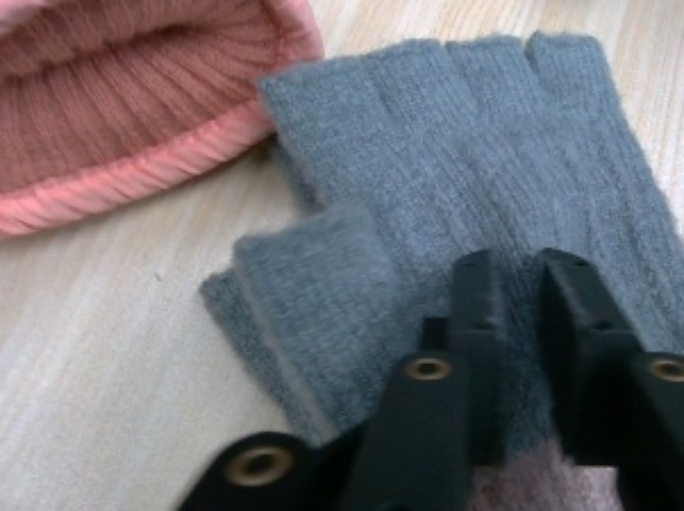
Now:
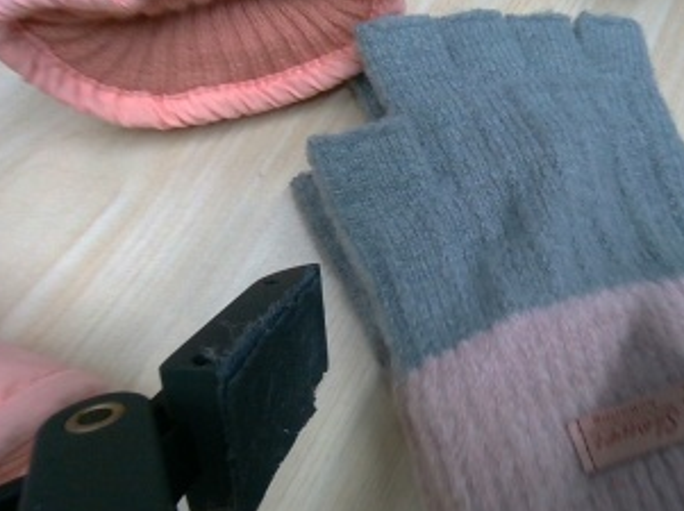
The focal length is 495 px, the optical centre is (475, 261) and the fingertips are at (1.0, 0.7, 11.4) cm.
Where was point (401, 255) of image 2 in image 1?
[368, 393]
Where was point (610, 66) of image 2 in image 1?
[573, 101]
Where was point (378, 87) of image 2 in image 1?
[301, 161]
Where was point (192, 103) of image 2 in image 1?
[40, 201]
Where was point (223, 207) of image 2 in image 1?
[112, 329]
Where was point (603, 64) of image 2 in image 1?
[565, 98]
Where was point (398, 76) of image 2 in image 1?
[326, 144]
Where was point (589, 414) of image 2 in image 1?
out of view
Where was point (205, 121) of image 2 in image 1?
[65, 221]
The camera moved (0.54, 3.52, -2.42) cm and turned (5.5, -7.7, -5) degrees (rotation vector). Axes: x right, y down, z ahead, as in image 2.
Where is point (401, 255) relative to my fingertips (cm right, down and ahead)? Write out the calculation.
In image 1: (368, 393)
Lens distortion: small
With the camera's turn undone = (368, 393) rotated by (-5.5, 7.7, 5) degrees = (421, 435)
Parallax in y = 435 - 255 = 180 px
Pixels from centre = 435 - 261 = 174 px
Depth = (focal length * move down - pixels from centre * move ahead) / parallax = (495 * 3.52 - 174 * (-2.42)) / 180 = (1742.4 - (-421.08)) / 180 = 2163.48 / 180 = 12.0 cm
Right of the camera = (x - centre x) * depth / focal length = (401 - 475) * 12.0 / 495 = -1.8 cm
Down from the camera = (y - centre y) * depth / focal length = (255 - 261) * 12.0 / 495 = -0.1 cm
Offset = (right, down, depth) - fingertips = (-1.8, -0.1, 12.0) - (1.0, 0.7, 11.4) = (-2.8, -0.8, 0.6) cm
Would the fingertips close on that exact spot? maybe
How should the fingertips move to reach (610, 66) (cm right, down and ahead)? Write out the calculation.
In image 1: (573, 101)
Lens distortion: small
With the camera's turn undone = (573, 101) rotated by (-5.5, 7.7, 5) degrees = (653, 159)
Parallax in y = 159 - 66 = 93 px
Pixels from centre = 159 - 261 = -102 px
Depth = (focal length * move down - pixels from centre * move ahead) / parallax = (495 * 3.52 - (-102) * (-2.42)) / 93 = (1742.4 - 246.84) / 93 = 1495.56 / 93 = 16.1 cm
Right of the camera = (x - centre x) * depth / focal length = (610 - 475) * 16.1 / 495 = 4.4 cm
Down from the camera = (y - centre y) * depth / focal length = (66 - 261) * 16.1 / 495 = -6.3 cm
Offset = (right, down, depth) - fingertips = (4.4, -6.3, 16.1) - (1.0, 0.7, 11.4) = (3.4, -7.0, 4.7) cm
Would the fingertips close on that exact spot? no
